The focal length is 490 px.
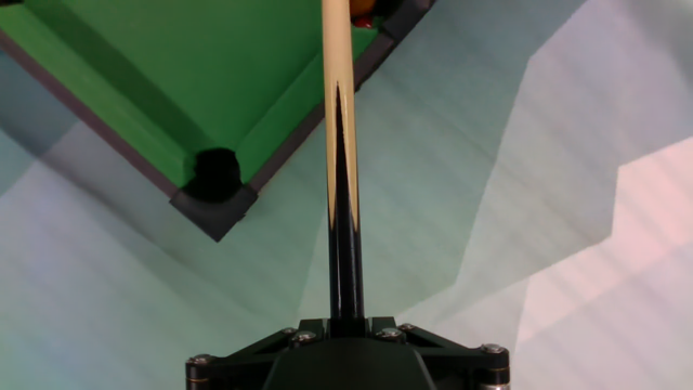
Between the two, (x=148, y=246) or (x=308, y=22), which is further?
(x=148, y=246)

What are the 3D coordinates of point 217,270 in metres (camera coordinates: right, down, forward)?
(-0.106, 0.054, 0.387)

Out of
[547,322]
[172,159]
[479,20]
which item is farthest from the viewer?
[547,322]

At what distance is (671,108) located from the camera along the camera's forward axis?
37.7 centimetres

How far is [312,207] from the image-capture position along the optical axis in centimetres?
38.2

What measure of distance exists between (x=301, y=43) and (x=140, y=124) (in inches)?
4.37

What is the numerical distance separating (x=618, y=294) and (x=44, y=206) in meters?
0.458

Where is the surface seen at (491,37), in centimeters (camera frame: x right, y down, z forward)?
(10.5, -12.3, 36.8)

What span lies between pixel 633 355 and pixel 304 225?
11.50 inches

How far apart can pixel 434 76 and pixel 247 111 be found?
14.6 cm

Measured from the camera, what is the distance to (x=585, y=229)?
0.389 m

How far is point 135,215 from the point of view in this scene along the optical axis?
379 millimetres

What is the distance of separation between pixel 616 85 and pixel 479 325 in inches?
8.44

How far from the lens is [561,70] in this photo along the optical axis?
1.220ft

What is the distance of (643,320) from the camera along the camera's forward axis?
401 mm

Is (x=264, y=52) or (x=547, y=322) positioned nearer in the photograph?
(x=264, y=52)

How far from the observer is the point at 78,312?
0.389 meters

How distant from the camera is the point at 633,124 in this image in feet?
1.240

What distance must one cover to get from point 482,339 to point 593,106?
0.664 ft

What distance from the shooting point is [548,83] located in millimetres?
373

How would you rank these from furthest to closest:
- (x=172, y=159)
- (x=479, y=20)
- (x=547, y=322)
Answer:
(x=547, y=322)
(x=479, y=20)
(x=172, y=159)

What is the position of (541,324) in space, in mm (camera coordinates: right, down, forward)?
(155, 100, 399)

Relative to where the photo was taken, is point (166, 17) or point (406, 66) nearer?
point (166, 17)
